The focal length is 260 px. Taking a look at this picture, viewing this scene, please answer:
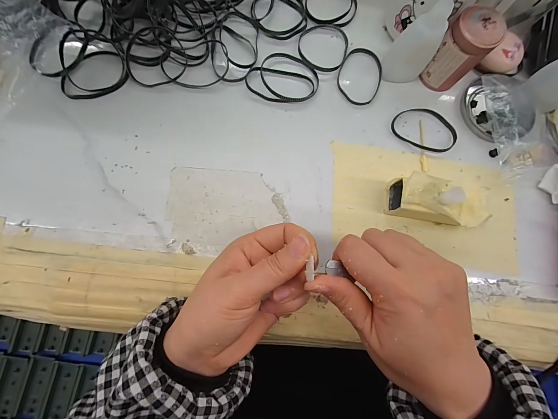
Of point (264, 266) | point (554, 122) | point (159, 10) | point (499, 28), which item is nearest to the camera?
point (264, 266)

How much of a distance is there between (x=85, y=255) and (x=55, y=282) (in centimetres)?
3.0

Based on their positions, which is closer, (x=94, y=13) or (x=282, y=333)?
(x=282, y=333)

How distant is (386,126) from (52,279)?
356 millimetres

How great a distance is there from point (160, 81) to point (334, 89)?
7.34 inches

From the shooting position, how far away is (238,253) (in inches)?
7.48

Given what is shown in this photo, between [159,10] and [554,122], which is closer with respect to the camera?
[159,10]

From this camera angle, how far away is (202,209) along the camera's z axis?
0.832 ft

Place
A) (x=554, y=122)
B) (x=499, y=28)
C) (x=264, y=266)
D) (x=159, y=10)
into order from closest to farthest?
(x=264, y=266) → (x=499, y=28) → (x=159, y=10) → (x=554, y=122)

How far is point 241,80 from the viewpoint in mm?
279

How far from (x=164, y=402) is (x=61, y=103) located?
0.288 m

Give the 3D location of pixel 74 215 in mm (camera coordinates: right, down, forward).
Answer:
(-193, 6, 246)

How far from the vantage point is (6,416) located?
0.445 metres

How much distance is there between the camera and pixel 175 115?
271 millimetres

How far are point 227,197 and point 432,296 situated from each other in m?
0.187

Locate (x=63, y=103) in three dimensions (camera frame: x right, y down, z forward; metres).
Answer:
(-0.217, -0.107, 0.262)

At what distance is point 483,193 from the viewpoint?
0.242 m

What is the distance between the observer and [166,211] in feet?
0.825

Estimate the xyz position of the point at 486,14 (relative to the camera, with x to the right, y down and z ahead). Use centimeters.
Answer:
(19.0, -17.8, 23.7)

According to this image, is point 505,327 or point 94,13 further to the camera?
point 94,13

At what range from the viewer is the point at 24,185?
244 millimetres

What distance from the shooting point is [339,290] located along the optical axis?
6.35 inches

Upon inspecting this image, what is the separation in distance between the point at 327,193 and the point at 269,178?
2.39 inches
